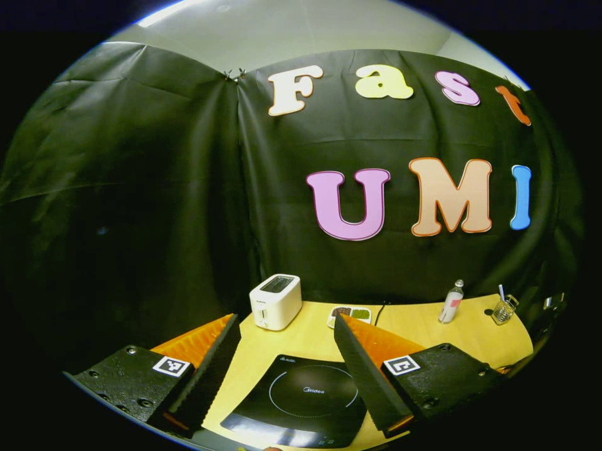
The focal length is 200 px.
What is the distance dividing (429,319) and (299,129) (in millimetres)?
1018

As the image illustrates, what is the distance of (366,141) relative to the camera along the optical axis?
2.231ft

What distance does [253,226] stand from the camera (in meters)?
0.921

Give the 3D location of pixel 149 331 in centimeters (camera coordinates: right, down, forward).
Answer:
(-46.3, 37.7, 40.6)

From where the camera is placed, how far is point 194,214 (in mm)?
629

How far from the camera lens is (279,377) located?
0.350 m

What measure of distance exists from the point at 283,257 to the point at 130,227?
640mm

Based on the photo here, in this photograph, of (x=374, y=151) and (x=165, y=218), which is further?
(x=374, y=151)

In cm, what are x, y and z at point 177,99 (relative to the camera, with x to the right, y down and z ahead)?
(-46.9, -57.4, 52.8)

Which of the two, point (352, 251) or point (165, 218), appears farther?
point (352, 251)

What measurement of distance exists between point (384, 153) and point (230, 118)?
2.491 ft

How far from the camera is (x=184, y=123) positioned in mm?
578

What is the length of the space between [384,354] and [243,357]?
0.559 meters

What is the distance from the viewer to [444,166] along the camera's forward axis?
563mm

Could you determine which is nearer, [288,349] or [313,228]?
[288,349]

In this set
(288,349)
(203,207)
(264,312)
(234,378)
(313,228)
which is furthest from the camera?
(313,228)

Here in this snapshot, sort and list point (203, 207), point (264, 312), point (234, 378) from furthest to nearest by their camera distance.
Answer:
point (203, 207)
point (264, 312)
point (234, 378)

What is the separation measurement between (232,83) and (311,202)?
95.0cm

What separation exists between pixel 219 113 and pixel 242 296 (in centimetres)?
98.9

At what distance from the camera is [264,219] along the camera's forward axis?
89.1cm

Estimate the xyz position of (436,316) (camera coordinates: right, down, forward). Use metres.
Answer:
(0.538, 0.395, 0.577)

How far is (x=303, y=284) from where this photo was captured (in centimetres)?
87.7

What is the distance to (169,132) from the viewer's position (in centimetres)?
52.1
